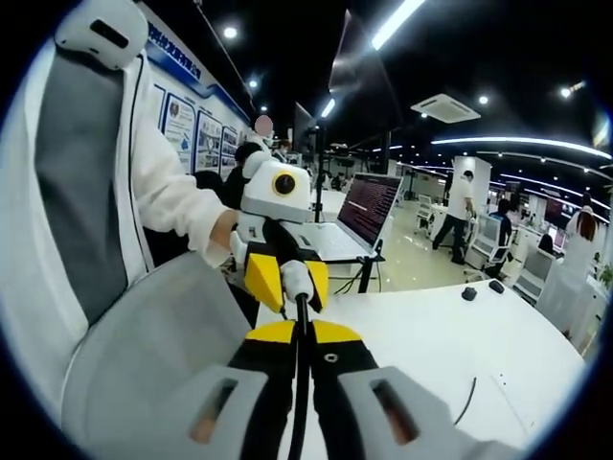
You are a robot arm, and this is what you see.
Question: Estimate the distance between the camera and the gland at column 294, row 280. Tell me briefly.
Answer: Its depth is about 0.132m.

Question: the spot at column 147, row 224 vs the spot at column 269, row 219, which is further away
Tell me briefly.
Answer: The more distant is the spot at column 147, row 224.

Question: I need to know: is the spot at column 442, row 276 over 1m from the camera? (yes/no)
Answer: Yes

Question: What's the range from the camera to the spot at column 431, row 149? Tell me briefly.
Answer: I'd estimate 4.614m.

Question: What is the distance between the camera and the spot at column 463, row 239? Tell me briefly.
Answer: About 2.743m from the camera.

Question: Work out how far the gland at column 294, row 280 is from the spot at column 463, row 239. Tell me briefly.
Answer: Just about 3.773m.

